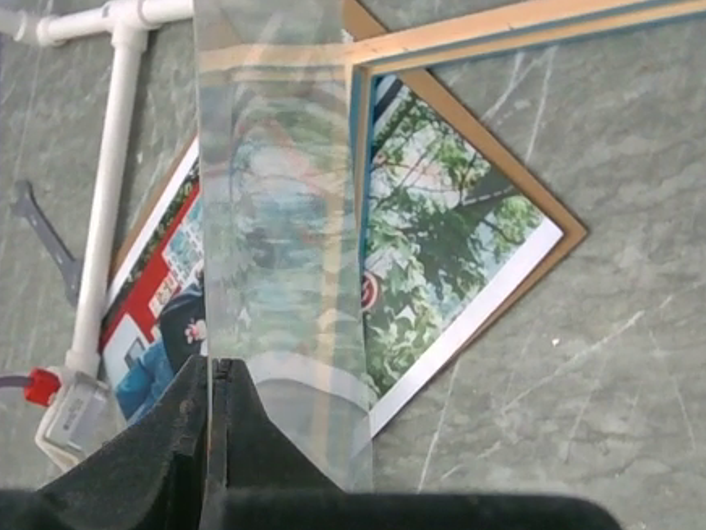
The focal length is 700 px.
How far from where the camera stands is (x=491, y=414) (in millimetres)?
421

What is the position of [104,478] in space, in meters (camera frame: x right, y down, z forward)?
(-0.028, 0.024, 0.076)

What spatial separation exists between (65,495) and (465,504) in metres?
0.053

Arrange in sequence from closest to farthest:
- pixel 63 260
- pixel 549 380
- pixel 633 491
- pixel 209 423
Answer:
pixel 209 423 < pixel 633 491 < pixel 549 380 < pixel 63 260

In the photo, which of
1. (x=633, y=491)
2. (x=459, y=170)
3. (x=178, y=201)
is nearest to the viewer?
(x=633, y=491)

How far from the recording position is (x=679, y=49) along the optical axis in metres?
0.377

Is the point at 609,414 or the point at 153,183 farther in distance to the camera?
the point at 153,183

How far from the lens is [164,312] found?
0.609 metres

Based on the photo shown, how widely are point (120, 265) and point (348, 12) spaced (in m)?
0.324

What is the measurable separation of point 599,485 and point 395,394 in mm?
128

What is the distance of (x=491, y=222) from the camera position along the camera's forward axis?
0.422m

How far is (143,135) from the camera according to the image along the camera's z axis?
65.6 cm

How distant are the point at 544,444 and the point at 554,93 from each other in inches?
7.65

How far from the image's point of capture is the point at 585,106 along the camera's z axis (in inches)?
15.85

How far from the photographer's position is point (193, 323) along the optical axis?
0.584m

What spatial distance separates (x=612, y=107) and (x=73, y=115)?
1.863 feet

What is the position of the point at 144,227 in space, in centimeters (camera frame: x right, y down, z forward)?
(-19.6, -3.5, 63.8)

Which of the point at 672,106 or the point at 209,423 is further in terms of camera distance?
the point at 672,106

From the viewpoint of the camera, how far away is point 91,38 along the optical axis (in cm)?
72.8

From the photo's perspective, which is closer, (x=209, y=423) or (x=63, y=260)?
(x=209, y=423)

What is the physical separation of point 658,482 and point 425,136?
23.2 cm

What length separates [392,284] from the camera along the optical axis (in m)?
0.464

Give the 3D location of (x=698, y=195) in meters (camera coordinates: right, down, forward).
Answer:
(0.164, -0.033, 0.367)
